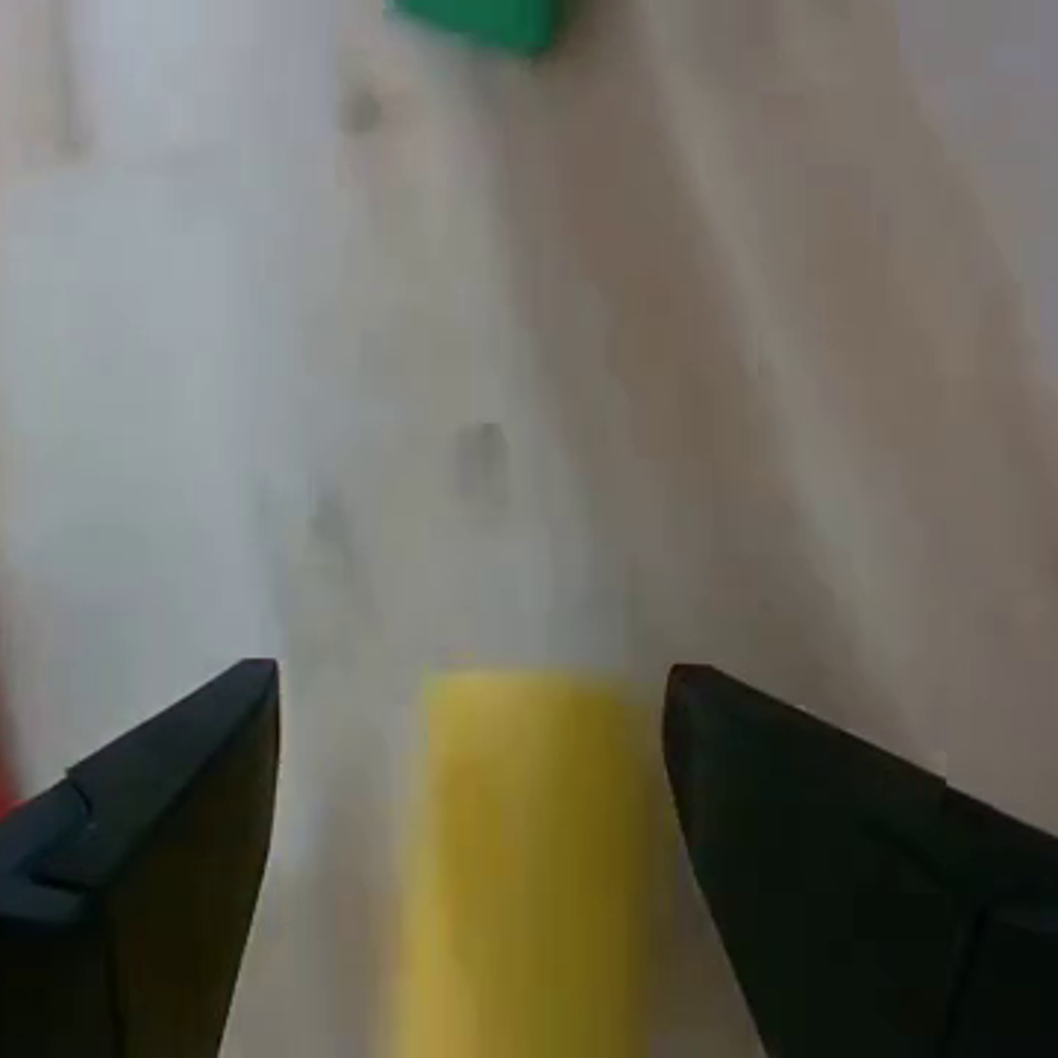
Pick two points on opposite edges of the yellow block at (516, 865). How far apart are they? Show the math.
True span: about 3.0 cm
Edge pixels: (406, 861), (650, 871)
Span in the image = sqrt((650 - 406)^2 + (871 - 861)^2) = 244 px
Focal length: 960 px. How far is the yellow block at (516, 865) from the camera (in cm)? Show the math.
Depth = focal length * true span / span in the image = 960 * 3.0 / 244 = 11.8 cm
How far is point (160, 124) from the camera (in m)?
0.18
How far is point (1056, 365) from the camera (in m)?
0.16
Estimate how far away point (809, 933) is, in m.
0.08
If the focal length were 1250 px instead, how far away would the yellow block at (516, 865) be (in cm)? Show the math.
Depth = focal length * true span / span in the image = 1250 * 3.0 / 244 = 15.4 cm
